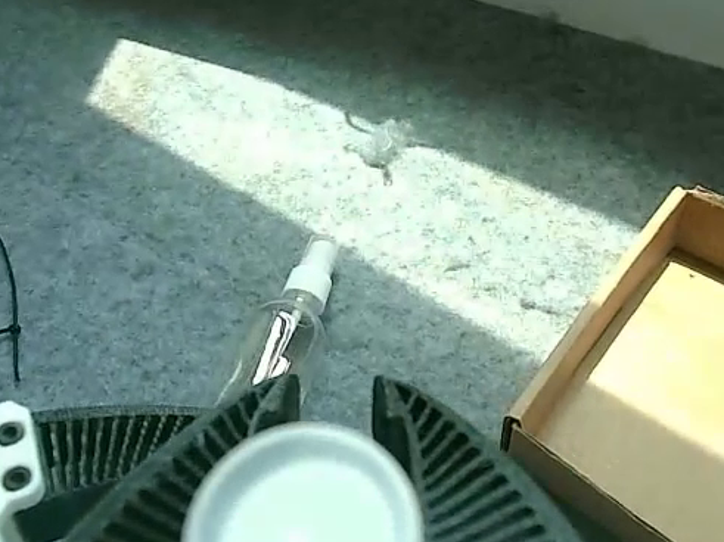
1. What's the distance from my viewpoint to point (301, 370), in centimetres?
33.2 centimetres
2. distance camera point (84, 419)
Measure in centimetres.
14.7 centimetres
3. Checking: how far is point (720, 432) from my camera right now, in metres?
0.289 metres
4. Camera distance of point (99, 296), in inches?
14.8 inches
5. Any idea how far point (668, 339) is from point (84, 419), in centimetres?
26.8 centimetres
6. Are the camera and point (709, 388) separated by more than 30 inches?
No
